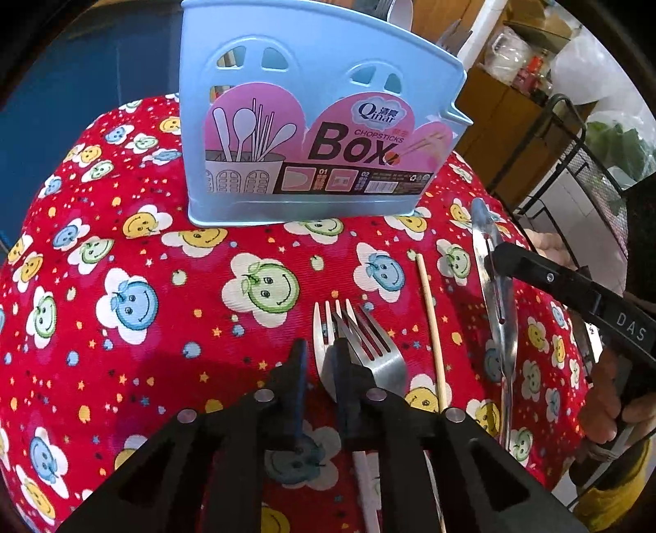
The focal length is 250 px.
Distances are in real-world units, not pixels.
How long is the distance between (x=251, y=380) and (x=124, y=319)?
0.074 m

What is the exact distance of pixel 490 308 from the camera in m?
0.133

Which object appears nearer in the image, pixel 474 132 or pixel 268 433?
pixel 268 433

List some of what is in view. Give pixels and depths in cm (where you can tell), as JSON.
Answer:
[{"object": "light blue utensil box", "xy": [320, 122], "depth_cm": 10.9}, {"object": "black wire rack", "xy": [574, 172]}, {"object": "red smiley tablecloth", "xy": [163, 254], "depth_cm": 11.6}, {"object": "single chopstick", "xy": [433, 328], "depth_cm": 14.6}, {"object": "metal knife", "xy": [492, 295], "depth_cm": 13.3}]

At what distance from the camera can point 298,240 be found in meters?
0.145

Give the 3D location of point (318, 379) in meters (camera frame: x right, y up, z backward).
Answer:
(-0.002, -0.048, -0.116)

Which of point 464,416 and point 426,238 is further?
point 426,238

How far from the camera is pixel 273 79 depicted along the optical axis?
0.084 meters

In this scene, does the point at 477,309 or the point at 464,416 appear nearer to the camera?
the point at 464,416

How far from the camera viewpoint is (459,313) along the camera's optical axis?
0.161 metres

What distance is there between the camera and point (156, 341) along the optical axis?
4.00 inches

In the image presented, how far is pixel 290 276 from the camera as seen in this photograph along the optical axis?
5.20 inches

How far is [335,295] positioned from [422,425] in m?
0.084

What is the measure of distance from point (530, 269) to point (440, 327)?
0.070 m

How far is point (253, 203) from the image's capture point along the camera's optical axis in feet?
0.487

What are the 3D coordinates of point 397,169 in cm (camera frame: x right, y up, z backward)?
(5.1, 7.6, -15.6)

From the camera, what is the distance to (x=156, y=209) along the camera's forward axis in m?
0.151

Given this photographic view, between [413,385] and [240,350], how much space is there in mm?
93
